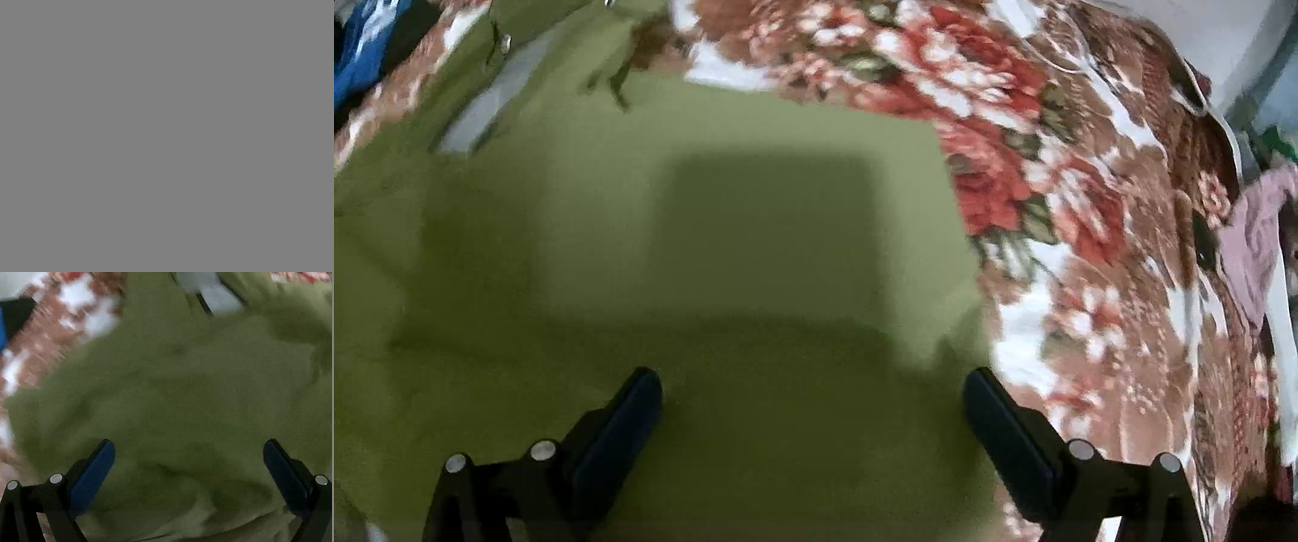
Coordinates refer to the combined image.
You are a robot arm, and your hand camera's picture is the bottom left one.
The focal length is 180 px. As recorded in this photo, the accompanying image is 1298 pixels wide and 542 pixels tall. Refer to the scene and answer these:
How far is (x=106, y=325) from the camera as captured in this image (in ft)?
0.88

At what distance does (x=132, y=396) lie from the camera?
0.578 ft

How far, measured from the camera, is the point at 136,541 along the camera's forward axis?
4.91 inches

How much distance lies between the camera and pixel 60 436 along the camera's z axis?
0.563 feet

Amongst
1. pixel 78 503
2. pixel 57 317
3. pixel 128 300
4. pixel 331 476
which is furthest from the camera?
pixel 57 317

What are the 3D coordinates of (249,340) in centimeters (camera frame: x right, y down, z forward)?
(9.2, -7.4, 18.2)

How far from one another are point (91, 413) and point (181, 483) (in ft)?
0.35

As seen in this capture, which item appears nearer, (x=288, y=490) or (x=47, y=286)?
(x=288, y=490)

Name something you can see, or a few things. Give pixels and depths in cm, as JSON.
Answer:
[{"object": "floral blanket", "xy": [66, 312], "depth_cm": 31.8}, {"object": "large olive-green jacket", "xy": [201, 384], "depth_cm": 17.5}]

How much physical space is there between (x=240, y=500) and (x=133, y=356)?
0.17m

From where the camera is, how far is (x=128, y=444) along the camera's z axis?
16.2 cm

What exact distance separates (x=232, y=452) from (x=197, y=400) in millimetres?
58

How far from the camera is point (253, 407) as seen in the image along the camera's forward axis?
161 millimetres

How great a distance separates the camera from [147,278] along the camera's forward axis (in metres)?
0.25

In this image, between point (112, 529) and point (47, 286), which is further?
point (47, 286)

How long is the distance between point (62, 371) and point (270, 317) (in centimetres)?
26.9

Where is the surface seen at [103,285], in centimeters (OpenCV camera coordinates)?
(-14.8, -25.9, 32.2)

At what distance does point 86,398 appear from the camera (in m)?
0.18
